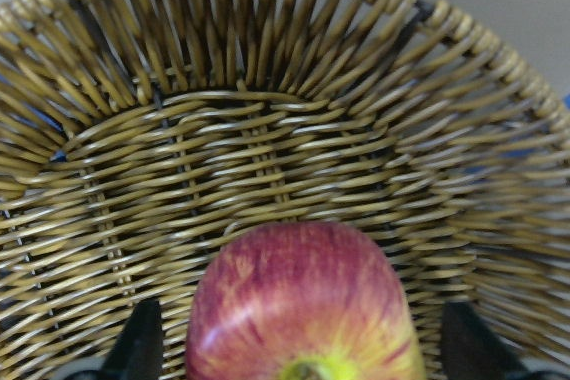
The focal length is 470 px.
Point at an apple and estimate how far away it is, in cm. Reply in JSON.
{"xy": [300, 320], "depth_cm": 13.0}
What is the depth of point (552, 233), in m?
0.17
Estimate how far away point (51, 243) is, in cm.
18.4
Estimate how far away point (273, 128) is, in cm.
17.8
